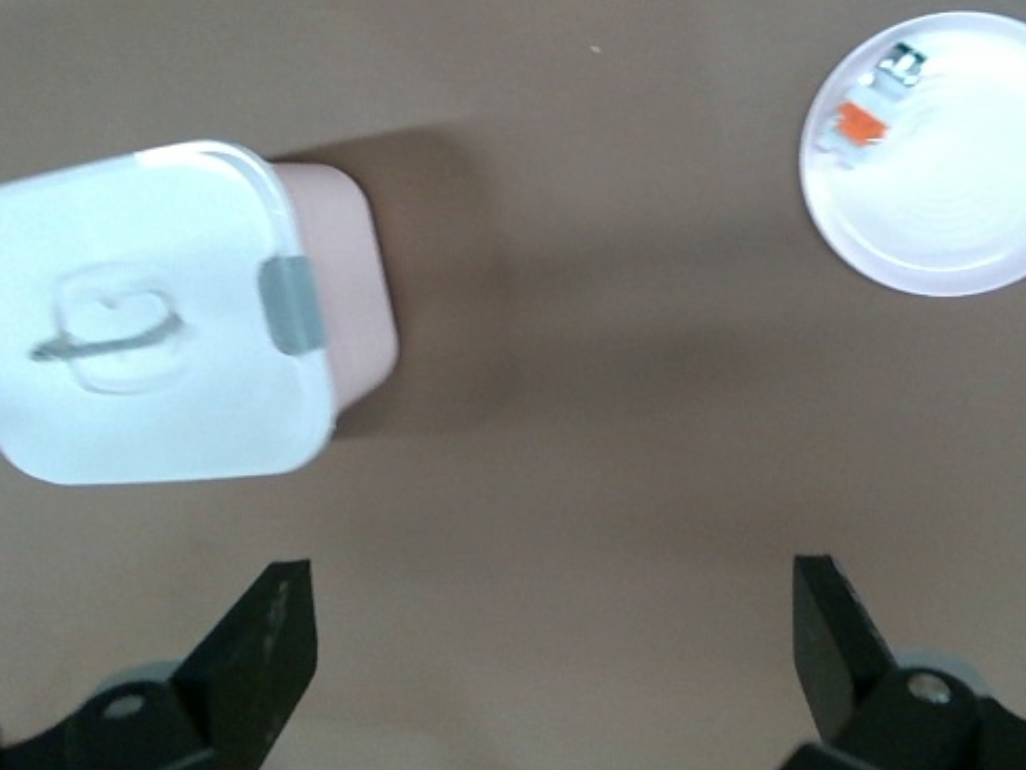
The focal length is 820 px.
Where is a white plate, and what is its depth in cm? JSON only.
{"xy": [978, 188], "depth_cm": 54.0}
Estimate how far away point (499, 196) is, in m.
0.65
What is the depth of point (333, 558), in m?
0.77
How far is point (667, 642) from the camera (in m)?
0.68
